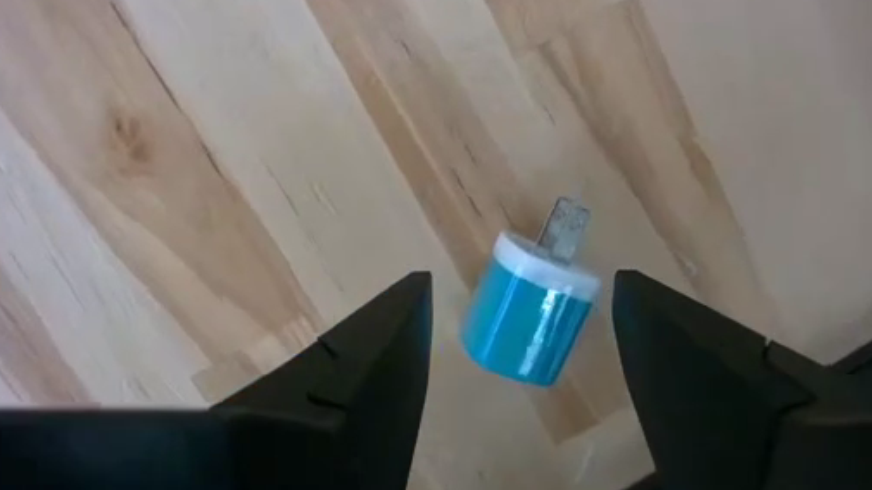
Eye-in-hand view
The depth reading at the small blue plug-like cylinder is 14.9 cm.
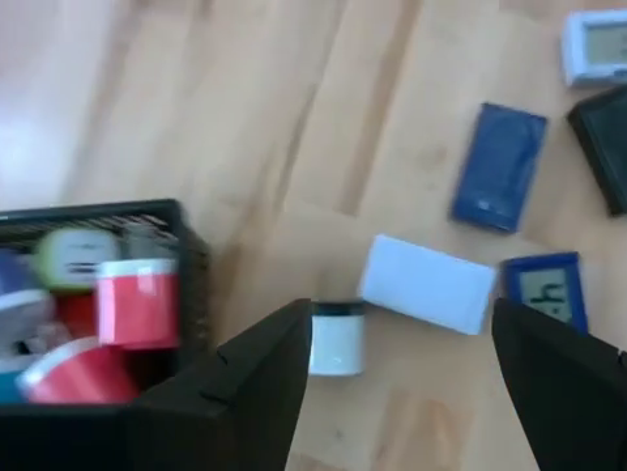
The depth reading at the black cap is 20.0 cm.
